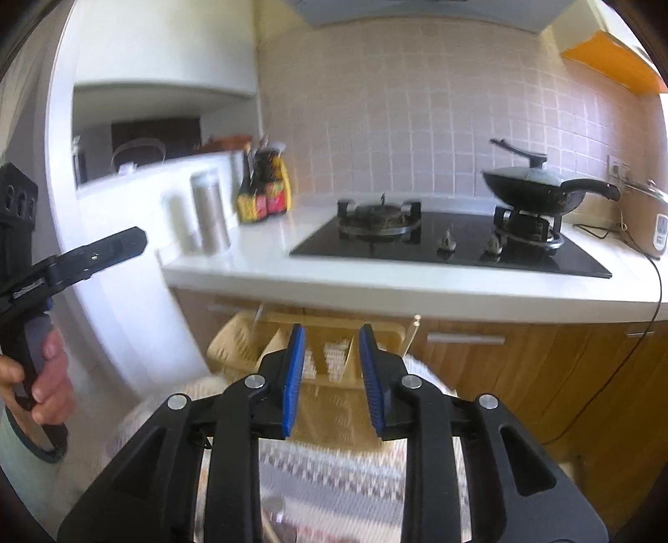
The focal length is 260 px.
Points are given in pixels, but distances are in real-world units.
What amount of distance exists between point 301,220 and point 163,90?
0.625m

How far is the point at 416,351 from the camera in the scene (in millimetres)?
424

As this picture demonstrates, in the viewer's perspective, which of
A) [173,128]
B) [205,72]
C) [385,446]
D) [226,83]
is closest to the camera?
[385,446]

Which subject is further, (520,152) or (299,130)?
(299,130)

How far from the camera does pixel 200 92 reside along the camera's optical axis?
2.001 ft

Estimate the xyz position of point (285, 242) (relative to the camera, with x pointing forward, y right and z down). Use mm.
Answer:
(611, -113, -73)

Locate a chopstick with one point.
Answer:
(411, 334)

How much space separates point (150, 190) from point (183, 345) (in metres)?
0.436

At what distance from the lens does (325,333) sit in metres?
0.261

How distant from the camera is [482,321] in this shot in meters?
0.352

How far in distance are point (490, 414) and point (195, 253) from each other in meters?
0.697

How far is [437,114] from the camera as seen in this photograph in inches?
27.51

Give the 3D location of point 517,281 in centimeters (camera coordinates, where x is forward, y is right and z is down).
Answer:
(34.2, 30.2, 1.5)

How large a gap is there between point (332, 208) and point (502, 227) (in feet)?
1.905

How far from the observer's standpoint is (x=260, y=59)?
761mm

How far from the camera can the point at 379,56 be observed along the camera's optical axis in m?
0.655

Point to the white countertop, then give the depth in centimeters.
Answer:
(376, 280), 39.5 centimeters

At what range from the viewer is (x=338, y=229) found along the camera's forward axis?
649 mm

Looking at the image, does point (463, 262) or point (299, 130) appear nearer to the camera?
point (463, 262)
